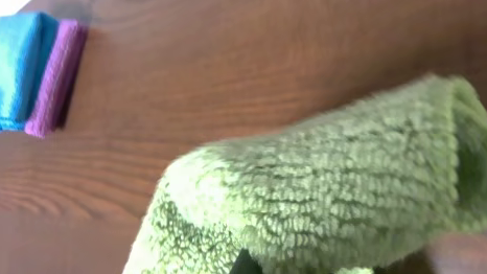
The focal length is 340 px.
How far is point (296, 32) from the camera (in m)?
0.22
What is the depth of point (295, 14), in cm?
22.3
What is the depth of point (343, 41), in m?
0.20
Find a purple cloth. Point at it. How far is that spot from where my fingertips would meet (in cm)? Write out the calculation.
Where the fingertips would meet: pixel (275, 244), depth ≈ 9.5 cm
Purple cloth: pixel (71, 36), depth ≈ 40.1 cm
Ahead = object depth − fingertip depth = 40.1 − 9.5 = 30.6 cm
Right of the fingertips ≈ -24.3 cm
Down from the fingertips ≈ -13.5 cm
Straight-line distance = √(ahead² + right² + down²) = √(30.6² + (-24.3)² + (-13.5)²) = 41.3 cm
